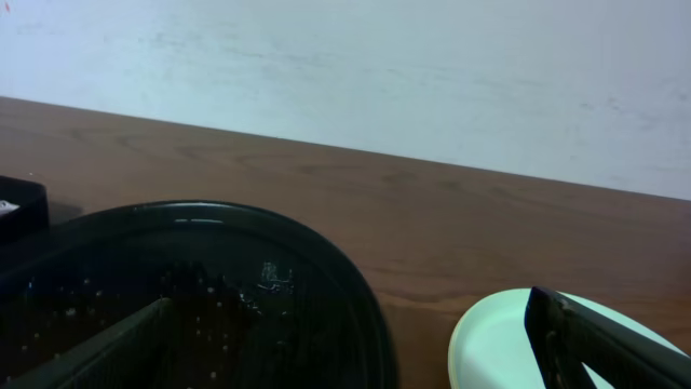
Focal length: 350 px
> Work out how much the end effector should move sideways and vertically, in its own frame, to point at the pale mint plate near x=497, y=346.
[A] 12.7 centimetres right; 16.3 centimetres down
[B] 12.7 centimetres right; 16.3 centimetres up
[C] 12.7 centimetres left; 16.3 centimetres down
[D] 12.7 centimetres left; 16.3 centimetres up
[A]
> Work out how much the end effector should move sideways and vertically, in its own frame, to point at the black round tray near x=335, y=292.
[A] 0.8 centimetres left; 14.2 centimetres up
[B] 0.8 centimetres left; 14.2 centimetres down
[B]
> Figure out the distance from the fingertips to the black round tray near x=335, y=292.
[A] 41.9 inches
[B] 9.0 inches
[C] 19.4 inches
[B]
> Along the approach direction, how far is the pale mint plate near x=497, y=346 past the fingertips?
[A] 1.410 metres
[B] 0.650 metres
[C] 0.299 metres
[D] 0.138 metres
[D]
